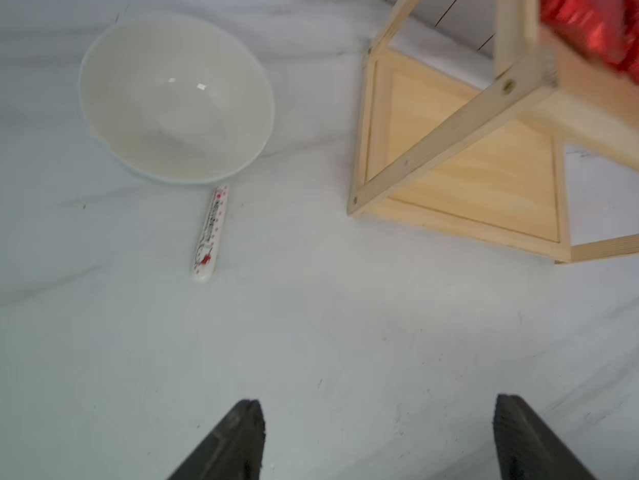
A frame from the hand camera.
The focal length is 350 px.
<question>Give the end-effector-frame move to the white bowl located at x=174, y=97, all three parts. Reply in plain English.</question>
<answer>0.159 meters to the left, 0.041 meters up and 0.231 meters forward from the fingertips.</answer>
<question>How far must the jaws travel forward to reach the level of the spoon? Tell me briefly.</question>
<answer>Around 0.179 meters to go.</answer>
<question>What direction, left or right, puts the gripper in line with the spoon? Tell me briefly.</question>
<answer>Left, judging by the image.</answer>
